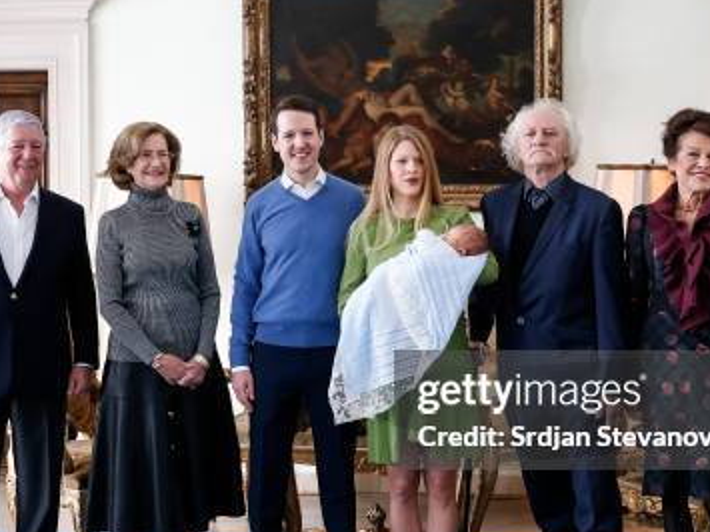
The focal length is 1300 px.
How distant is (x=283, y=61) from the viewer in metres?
6.63

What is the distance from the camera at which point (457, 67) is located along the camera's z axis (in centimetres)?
661

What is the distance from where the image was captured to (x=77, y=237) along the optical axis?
4.49 meters

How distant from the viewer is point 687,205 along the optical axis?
3.86 metres

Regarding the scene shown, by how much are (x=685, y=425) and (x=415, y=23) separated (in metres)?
3.32

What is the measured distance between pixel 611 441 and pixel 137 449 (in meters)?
1.52

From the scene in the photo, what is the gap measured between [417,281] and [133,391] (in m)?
1.03

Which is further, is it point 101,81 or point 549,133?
point 101,81

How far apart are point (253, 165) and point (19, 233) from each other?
92.5 inches

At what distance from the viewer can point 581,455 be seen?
13.1ft

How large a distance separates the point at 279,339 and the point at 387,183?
0.61 m

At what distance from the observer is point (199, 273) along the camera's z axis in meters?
4.41

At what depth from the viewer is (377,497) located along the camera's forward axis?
6.61m

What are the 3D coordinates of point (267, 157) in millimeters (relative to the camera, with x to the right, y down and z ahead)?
(-449, -555, 6631)

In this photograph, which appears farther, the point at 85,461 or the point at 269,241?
the point at 85,461

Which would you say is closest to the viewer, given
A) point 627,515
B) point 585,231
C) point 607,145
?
point 585,231

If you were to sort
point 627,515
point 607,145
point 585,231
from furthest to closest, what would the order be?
point 607,145, point 627,515, point 585,231

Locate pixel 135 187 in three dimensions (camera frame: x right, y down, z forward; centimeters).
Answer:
(-73, -26, 432)

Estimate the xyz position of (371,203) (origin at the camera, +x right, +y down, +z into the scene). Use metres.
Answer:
(0.05, -0.20, 4.12)

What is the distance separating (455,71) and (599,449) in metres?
3.06

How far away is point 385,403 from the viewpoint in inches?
159

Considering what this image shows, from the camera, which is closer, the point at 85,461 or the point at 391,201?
the point at 391,201

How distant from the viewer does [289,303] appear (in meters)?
4.17
